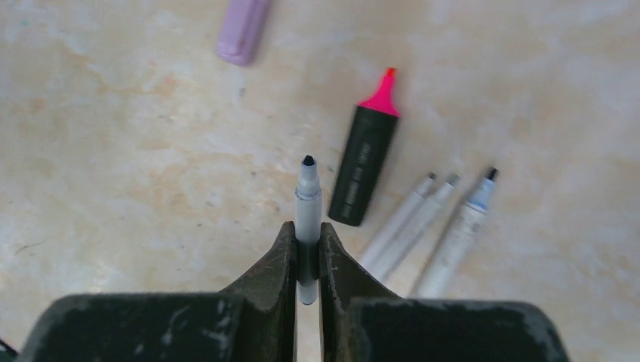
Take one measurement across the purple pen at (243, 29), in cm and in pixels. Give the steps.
Physical size ~ 2.3 cm
Endpoints: (223, 23), (260, 34)
Size in pixels = sqrt((260 - 223)**2 + (34 - 23)**2) = 39 px
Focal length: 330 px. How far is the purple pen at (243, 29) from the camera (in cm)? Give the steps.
Distance from the camera = focal length * physical size / size in pixels = 330 * 2.3 / 39 = 19.5 cm
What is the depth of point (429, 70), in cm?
19.9
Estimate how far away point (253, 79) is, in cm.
21.8
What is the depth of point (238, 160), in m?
0.23
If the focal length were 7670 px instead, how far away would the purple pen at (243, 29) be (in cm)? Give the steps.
Distance from the camera = focal length * physical size / size in pixels = 7670 * 2.3 / 39 = 452.3 cm
